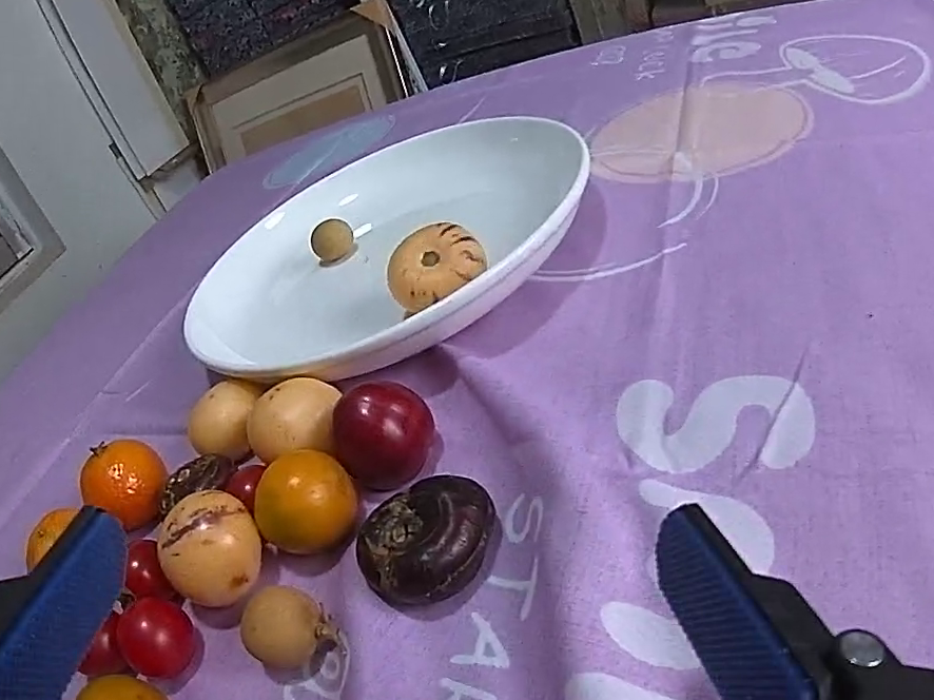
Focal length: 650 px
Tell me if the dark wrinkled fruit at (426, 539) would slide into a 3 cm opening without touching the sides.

nope

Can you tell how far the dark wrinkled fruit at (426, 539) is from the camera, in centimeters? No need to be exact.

20 cm

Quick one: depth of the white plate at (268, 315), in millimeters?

406 mm

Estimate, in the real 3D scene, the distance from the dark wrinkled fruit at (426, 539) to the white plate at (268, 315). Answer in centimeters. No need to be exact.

24 cm

